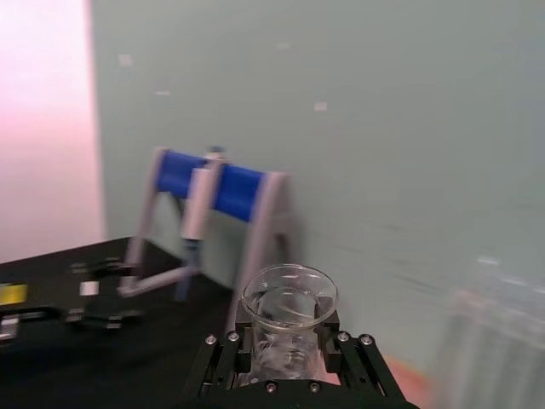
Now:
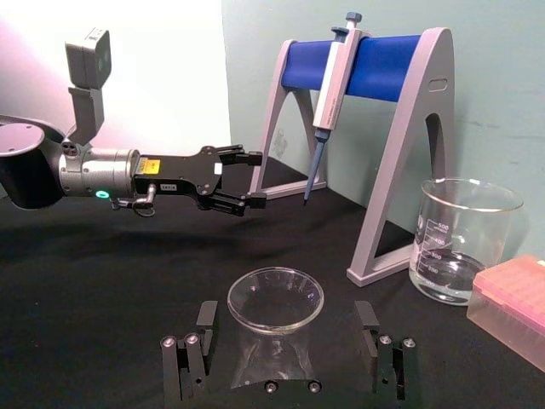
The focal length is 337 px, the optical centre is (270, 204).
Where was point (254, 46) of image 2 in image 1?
[128, 133]
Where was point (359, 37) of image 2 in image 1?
[223, 164]
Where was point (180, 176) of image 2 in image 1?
[47, 303]
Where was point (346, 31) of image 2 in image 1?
[211, 161]
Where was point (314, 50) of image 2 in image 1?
[184, 162]
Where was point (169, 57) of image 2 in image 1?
[31, 133]
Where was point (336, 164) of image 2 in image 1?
[210, 253]
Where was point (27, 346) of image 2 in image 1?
out of view
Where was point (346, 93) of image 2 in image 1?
[214, 208]
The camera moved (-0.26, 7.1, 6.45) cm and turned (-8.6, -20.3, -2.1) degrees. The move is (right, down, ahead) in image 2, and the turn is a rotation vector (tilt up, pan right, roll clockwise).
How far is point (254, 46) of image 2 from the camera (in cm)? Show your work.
Match in image 1: (128, 133)
Lens distortion: small
With the camera's turn undone = (128, 133) rotated by (8.6, 20.3, 2.1) degrees = (256, 83)
Shift in y = 83 - 46 = 37 px
Pixels from centre = 83 - 204 = -121 px
Depth = (focal length * move down - pixels from centre * move ahead) / shift = (337 * 7.1 - (-121) * 6.45) / 37 = (2392.7 - (-780.45)) / 37 = 3173.15 / 37 = 85.8 cm
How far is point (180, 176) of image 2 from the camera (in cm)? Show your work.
Match in image 1: (47, 303)
Lens distortion: small
With the camera's turn undone = (47, 303) rotated by (8.6, 20.3, 2.1) degrees = (193, 235)
Shift in y = 235 - 176 = 59 px
Pixels from centre = 235 - 204 = 31 px
Depth = (focal length * move down - pixels from centre * move ahead) / shift = (337 * 7.1 - 31 * 6.45) / 59 = (2392.7 - 199.95) / 59 = 2192.75 / 59 = 37.2 cm
